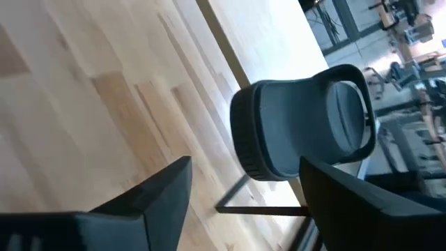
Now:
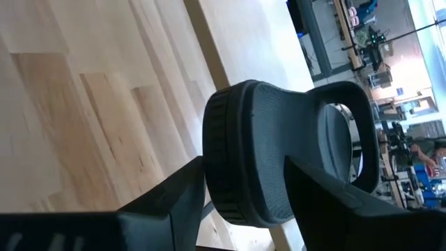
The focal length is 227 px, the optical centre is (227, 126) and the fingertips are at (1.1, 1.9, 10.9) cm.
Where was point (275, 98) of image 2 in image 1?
[282, 91]
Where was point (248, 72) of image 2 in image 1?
[262, 63]
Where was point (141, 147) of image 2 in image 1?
[184, 134]
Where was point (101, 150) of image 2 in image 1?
[157, 140]
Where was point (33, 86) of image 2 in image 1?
[106, 100]
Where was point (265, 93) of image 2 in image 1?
[272, 89]
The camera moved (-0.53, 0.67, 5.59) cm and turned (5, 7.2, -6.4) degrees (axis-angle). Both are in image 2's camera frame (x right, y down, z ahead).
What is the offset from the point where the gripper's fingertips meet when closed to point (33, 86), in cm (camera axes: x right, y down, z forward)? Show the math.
Match in image 1: (106, 100)
Lens distortion: small
With the camera's turn undone = (106, 100) rotated by (-5, -7.2, 6.4) degrees = (71, 103)
Disparity in x = 71 - 33 = 38 px
Pixels from centre = 71 - 227 = -156 px
Depth = (focal length * move right - pixels from centre * move ahead) / disparity = (227 * (-0.53) - (-156) * 5.59) / 38 = (-120.31 - (-872.04)) / 38 = 751.73 / 38 = 19.8 cm
Right of the camera ~ -17.2 cm
Down from the camera ~ -3.5 cm
Offset = (right, down, depth) - fingertips = (-17.2, -3.5, 19.8) - (1.1, 1.9, 10.9) = (-18.3, -5.4, 8.9) cm
Between the fingers? no
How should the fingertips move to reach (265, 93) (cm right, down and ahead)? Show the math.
Match in image 1: (272, 89)
Lens distortion: small
With the camera's turn undone = (272, 89) rotated by (-5, -7.2, 6.4) degrees = (245, 113)
Disparity in x = 245 - 265 = -20 px
Pixels from centre = 245 - 227 = 18 px
Depth = (focal length * move right - pixels from centre * move ahead) / disparity = (227 * (-0.53) - 18 * 5.59) / (-20) = (-120.31 - 100.62) / (-20) = -220.93 / (-20) = 11.0 cm
Right of the camera = (x - centre x) * depth / focal length = (265 - 227) * 11.0 / 227 = 1.8 cm
Down from the camera = (y - centre y) * depth / focal length = (93 - 126) * 11.0 / 227 = -1.6 cm
Offset = (right, down, depth) - fingertips = (1.8, -1.6, 11.0) - (1.1, 1.9, 10.9) = (0.7, -3.5, 0.1) cm
Between the fingers? no
